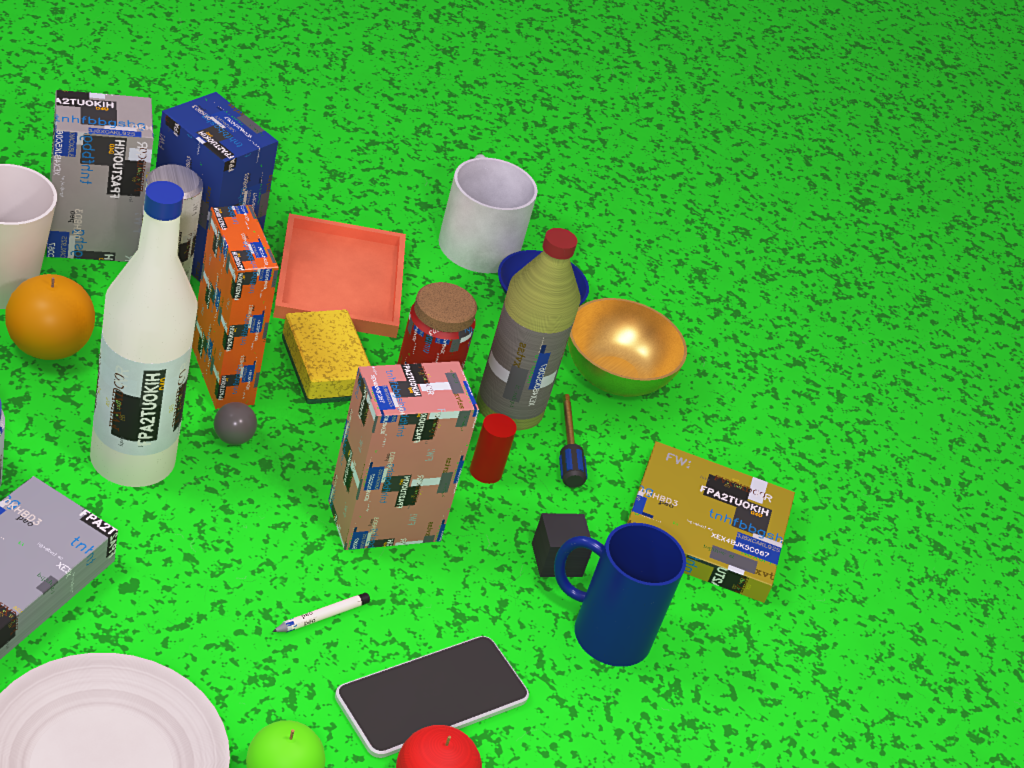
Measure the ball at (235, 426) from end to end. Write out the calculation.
True span ≈ 3.8 cm
Endpoints: (235, 402), (235, 444)
Span in the image = 444 − 402 = 42 px
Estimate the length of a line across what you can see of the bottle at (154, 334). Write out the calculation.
True span ≈ 7.5 cm
Endpoints: (102, 329), (192, 338)
Span in the image = √((192 − 102)² + (338 − 329)²) = 90 px
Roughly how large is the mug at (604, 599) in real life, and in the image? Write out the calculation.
True span ≈ 12.2 cm
Endpoints: (583, 649), (637, 523)
Span in the image = √((637 − 583)² + (649 − 523)²) = 137 px
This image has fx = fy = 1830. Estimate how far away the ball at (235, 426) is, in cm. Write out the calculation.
Distance = focal length × true span / span in the image = 1830 × 3.8 / 42 = 165.6 cm
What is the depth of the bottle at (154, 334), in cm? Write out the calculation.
Distance = focal length × true span / span in the image = 1830 × 7.5 / 90 = 152.5 cm
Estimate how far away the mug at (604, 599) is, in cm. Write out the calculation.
Distance = focal length × true span / span in the image = 1830 × 12.2 / 137 = 163.0 cm
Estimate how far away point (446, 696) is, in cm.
152.1
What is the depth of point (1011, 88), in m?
2.518
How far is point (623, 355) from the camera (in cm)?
190.3
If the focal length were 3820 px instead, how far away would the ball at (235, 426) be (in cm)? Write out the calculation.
Distance = focal length × true span / span in the image = 3820 × 3.8 / 42 = 345.6 cm
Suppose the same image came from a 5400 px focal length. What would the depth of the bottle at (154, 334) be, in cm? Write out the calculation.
Distance = focal length × true span / span in the image = 5400 × 7.5 / 90 = 450.0 cm
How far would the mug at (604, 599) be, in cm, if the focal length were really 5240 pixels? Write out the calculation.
Distance = focal length × true span / span in the image = 5240 × 12.2 / 137 = 466.6 cm
